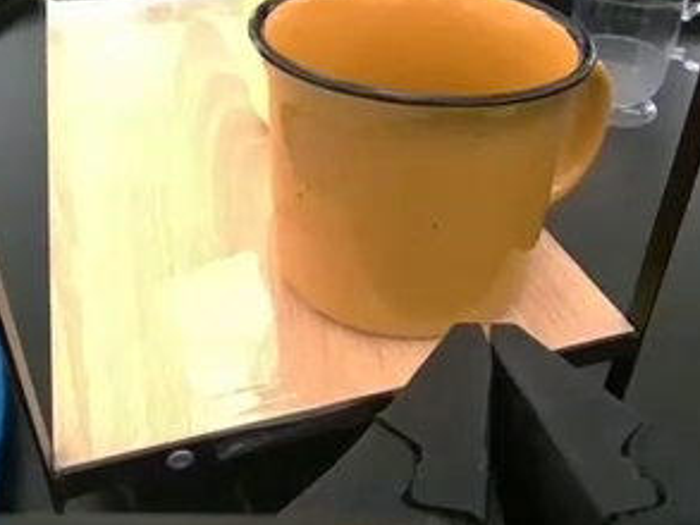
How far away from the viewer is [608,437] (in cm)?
6.9

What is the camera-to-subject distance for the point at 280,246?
287 millimetres

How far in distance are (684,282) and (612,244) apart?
43 mm

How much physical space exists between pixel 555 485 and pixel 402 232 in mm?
173

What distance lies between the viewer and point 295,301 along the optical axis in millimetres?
285

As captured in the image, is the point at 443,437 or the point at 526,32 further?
the point at 526,32

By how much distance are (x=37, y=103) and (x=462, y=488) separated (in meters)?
0.52

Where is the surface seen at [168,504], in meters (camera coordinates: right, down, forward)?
(-0.061, 0.082, 0.273)

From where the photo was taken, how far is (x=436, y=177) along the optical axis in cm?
22.8

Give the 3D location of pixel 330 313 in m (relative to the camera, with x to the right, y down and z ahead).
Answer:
(-0.006, 0.018, 0.275)

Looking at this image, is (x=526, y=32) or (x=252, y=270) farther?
(x=252, y=270)

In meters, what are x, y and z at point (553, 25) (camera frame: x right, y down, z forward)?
(0.069, -0.081, 0.253)

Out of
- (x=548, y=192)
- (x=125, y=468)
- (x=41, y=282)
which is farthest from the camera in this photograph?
(x=41, y=282)

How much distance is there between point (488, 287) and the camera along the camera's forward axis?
0.870 ft

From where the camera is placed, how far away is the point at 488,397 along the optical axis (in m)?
0.08

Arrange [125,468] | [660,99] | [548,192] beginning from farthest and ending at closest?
[660,99] > [548,192] > [125,468]

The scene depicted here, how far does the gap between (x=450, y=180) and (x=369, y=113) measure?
3.3cm

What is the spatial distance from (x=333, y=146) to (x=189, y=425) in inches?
3.72

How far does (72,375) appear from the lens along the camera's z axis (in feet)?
0.83

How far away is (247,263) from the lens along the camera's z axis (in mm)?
302

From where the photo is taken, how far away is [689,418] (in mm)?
304

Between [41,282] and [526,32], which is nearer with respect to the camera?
[526,32]

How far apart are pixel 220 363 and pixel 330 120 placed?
0.09m
